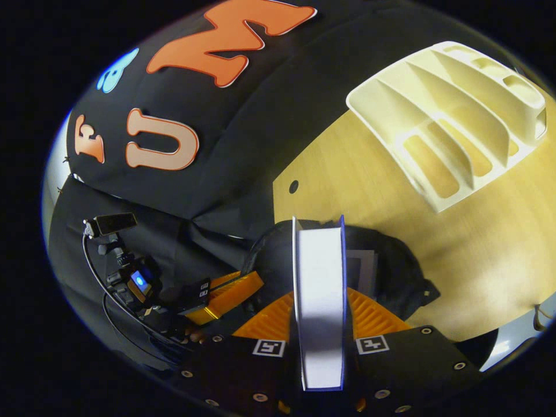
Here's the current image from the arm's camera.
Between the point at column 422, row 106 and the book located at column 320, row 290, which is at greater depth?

It's the point at column 422, row 106.

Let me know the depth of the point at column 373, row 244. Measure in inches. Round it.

Maybe 12 in.

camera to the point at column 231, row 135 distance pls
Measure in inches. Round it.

Its depth is about 22 in.

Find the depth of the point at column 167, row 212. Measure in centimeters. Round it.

That's 94 cm.

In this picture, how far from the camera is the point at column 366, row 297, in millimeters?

The depth is 109 mm.

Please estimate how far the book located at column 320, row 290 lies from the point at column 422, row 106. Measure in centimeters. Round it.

44 cm or so.

